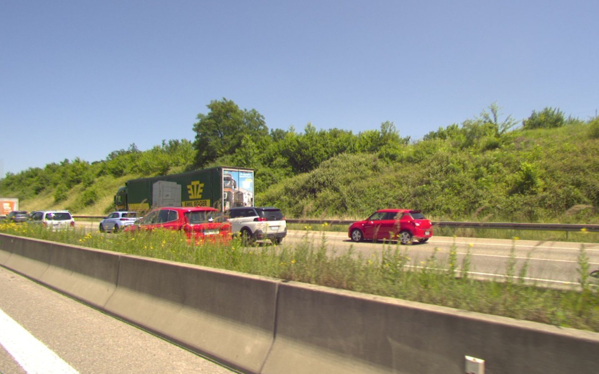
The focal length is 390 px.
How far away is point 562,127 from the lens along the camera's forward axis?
29.9m

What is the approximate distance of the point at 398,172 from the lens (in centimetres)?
3249

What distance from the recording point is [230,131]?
58902 mm

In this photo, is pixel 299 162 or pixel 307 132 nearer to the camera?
pixel 299 162

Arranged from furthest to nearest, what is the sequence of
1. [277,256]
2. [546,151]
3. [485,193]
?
1. [546,151]
2. [485,193]
3. [277,256]

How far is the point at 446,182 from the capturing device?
26.8m

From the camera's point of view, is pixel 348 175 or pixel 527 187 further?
pixel 348 175

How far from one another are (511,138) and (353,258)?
2242 cm

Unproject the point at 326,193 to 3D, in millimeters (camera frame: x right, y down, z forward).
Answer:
(2415, 508, 33699)

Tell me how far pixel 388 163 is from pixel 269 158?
51.1 ft

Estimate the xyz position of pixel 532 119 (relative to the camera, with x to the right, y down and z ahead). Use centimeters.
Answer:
(2119, -596, 3437)

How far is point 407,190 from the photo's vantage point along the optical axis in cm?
2847

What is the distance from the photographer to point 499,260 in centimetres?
1136

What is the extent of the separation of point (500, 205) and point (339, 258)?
14.5 meters

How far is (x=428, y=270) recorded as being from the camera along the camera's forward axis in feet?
31.6

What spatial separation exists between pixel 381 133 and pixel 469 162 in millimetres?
11728

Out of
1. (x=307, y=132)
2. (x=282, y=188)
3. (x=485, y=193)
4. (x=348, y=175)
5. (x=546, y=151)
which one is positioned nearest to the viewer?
(x=485, y=193)

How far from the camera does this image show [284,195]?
3668 cm

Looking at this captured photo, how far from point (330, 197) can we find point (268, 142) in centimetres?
2214

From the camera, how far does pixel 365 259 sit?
12306mm

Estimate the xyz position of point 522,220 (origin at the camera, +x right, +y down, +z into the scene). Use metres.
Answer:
(12.10, 1.78, 20.30)

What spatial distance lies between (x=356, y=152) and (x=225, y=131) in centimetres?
2605

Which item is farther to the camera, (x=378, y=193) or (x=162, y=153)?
(x=162, y=153)
